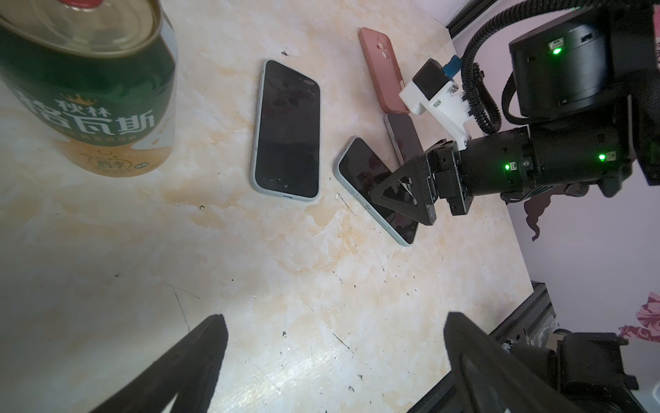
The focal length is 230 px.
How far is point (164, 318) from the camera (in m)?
0.16
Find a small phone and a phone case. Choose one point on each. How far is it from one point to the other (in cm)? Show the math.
Small phone: pixel (287, 128), depth ≈ 25.1 cm
Phone case: pixel (376, 45), depth ≈ 42.2 cm
Difference across the image ≈ 22.8 cm
Depth difference = 42.2 - 25.1 = 17.1 cm
Distance = sqrt(difference across the image^2 + depth difference^2) = sqrt(22.8^2 + 17.1^2) = 28.5 cm
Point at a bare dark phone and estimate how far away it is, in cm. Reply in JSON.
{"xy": [399, 124], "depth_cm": 38.7}
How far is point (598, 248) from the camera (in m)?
0.51
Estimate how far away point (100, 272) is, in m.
0.15
